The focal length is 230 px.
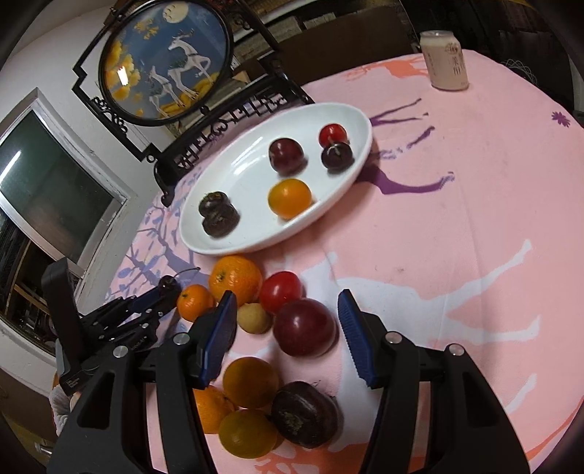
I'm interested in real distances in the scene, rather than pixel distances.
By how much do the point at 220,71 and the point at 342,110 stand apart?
28.7 cm

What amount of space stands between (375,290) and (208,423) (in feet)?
0.477

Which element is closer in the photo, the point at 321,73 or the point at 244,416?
the point at 244,416

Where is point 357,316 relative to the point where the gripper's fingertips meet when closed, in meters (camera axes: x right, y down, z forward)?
(0.030, -0.001, -0.036)

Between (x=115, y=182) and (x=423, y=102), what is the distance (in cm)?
148.9

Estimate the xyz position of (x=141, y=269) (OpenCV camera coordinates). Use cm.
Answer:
(-27.9, 6.0, 35.5)

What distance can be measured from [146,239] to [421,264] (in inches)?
20.02

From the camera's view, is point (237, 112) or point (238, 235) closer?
point (238, 235)

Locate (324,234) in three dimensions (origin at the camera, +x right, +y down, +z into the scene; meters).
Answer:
(0.029, -0.003, 0.183)

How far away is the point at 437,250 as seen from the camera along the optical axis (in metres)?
0.126

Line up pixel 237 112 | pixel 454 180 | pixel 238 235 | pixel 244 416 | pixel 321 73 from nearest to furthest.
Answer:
pixel 244 416, pixel 454 180, pixel 238 235, pixel 237 112, pixel 321 73

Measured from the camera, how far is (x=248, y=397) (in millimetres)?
107

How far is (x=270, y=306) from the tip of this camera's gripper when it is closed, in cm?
2.7

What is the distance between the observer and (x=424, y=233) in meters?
0.137

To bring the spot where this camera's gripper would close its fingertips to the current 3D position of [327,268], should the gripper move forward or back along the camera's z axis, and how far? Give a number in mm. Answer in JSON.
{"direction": "forward", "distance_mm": 34}

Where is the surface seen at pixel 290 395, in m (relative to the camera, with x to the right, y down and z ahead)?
(0.001, 0.081, 0.095)

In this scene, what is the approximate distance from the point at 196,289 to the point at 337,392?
0.495ft

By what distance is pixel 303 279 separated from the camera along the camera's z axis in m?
0.170

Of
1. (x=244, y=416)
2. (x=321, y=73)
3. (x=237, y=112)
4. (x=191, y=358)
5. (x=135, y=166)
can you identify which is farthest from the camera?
(x=135, y=166)

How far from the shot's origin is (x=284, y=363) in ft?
0.452

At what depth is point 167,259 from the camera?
307 millimetres

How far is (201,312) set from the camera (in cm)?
18.6

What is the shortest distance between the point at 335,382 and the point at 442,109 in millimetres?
301

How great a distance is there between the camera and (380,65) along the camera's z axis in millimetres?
361

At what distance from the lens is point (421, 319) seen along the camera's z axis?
0.110m

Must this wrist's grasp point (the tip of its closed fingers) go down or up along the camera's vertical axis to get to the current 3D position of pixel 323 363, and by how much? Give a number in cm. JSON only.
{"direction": "down", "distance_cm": 4.3}
